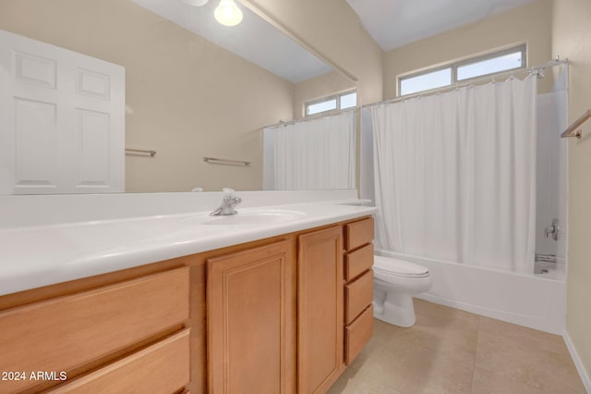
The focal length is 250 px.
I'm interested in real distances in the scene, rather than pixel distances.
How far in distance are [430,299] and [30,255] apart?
2.52 m

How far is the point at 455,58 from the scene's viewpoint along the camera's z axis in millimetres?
2652

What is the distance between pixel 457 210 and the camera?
2176 mm

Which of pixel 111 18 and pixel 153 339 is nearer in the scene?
pixel 153 339

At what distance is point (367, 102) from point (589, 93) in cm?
162

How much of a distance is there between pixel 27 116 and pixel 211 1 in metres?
0.95

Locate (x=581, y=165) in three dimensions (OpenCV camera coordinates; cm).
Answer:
(165, -18, 142)

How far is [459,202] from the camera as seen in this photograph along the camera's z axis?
217 centimetres

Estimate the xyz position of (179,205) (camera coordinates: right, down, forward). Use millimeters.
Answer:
(-526, 40, 1114)

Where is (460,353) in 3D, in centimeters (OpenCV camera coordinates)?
(100, 95, 149)

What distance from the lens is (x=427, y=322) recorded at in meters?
1.84

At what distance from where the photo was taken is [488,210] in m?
2.03

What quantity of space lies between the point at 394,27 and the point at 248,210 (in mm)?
2668

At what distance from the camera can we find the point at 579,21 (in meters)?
1.48

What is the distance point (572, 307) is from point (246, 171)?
7.08 ft

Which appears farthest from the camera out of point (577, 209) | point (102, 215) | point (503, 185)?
point (503, 185)

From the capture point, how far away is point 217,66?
1.27 metres

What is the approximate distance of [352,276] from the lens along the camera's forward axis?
1.20 m

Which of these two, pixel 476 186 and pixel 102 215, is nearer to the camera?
pixel 102 215

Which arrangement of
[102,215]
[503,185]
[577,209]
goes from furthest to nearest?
[503,185] → [577,209] → [102,215]

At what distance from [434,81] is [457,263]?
2.04m

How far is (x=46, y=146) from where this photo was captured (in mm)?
792

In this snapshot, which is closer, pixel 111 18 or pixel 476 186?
pixel 111 18
